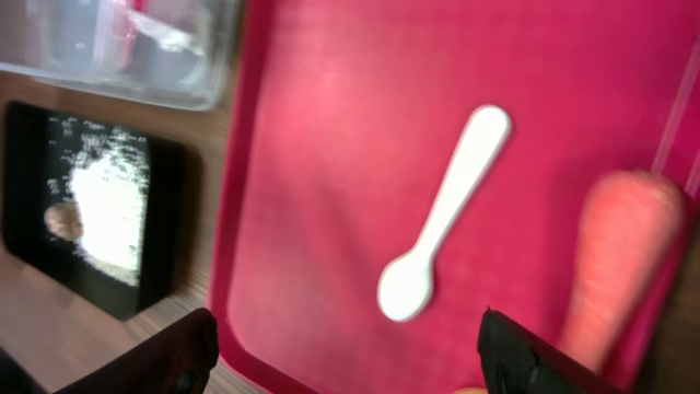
**Someone sees this photo directly on a screen. Which half, right or left, should they look at to find the orange carrot?**
Right

**If a vertical line through the gripper splits the frame and I delete the piece holding the orange carrot, is it the left or right piece that gets deleted?**
Right

